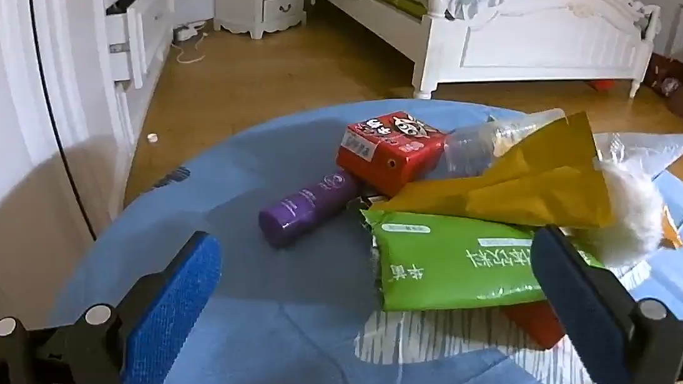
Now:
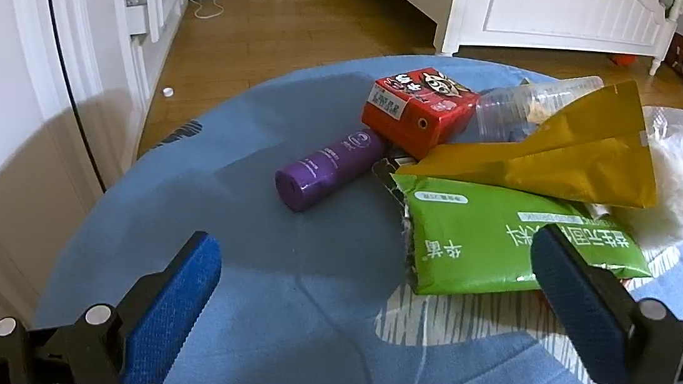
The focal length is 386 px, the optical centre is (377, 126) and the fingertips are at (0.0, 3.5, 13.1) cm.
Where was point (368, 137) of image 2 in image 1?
[343, 178]
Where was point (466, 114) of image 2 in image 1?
[434, 153]
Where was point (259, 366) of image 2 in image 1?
out of view
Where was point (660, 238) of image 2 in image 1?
[623, 254]
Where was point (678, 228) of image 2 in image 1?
[640, 243]
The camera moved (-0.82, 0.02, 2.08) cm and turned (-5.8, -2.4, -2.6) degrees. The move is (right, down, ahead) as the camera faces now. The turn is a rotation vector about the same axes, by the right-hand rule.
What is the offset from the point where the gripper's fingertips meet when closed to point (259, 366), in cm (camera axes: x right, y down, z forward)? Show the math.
Match in image 1: out of view, so can't triangulate
Depth by eye: about 13.6 cm
Right of the camera: about -5.1 cm
Down from the camera: about 10.3 cm
Offset = (right, down, depth) - fingertips = (-5.1, 10.3, 13.6) - (0.0, 3.5, 13.1) = (-5.1, 6.8, 0.5) cm
Is that point where the fingertips would close? no
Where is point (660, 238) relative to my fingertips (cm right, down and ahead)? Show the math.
Match in image 1: (623, 254)
Lens distortion: too large to triangulate
Depth by eye: about 15.5 cm
Right of the camera: about 14.8 cm
Down from the camera: about 5.9 cm
Offset = (right, down, depth) - fingertips = (14.8, 5.9, 15.5) - (0.0, 3.5, 13.1) = (14.8, 2.4, 2.4) cm
Is that point where the fingertips would close? no
